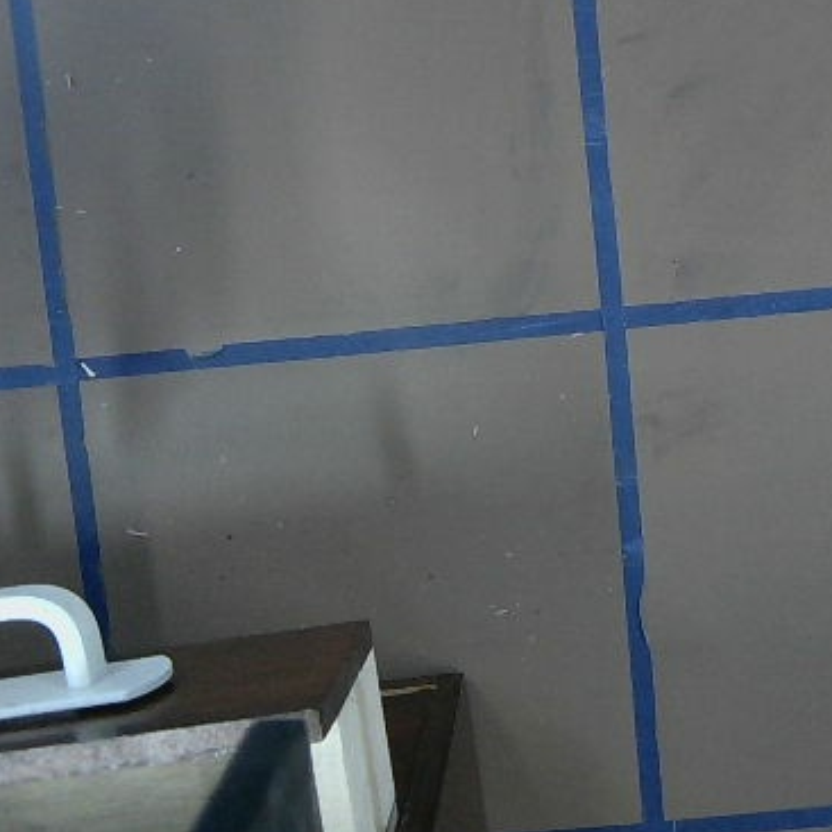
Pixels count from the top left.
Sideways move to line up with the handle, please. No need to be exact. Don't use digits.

eighteen centimetres to the left

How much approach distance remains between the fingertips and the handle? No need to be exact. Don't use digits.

nineteen centimetres

